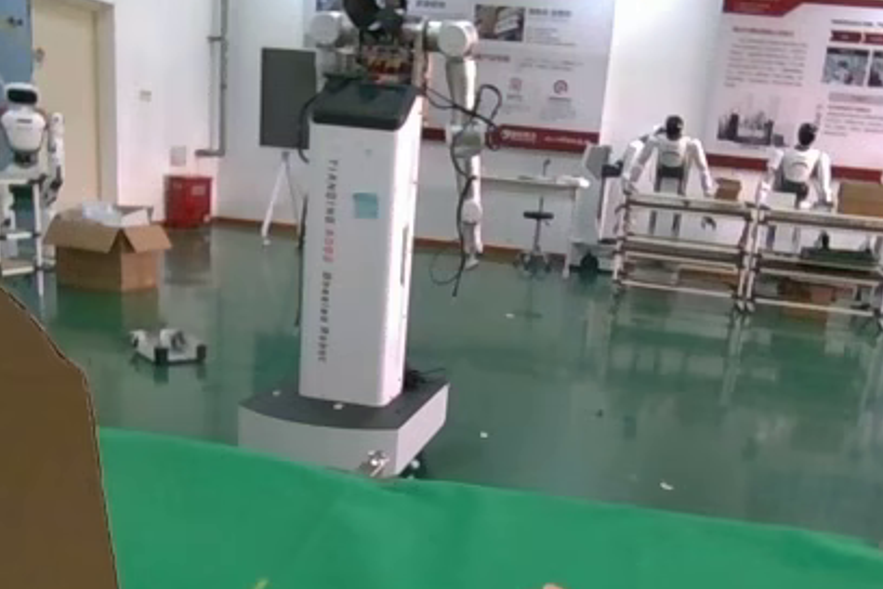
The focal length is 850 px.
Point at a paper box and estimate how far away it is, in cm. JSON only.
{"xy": [100, 256], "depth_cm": 471.9}
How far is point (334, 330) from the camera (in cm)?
247.0
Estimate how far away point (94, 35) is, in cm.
570.2
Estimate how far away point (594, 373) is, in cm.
421.0
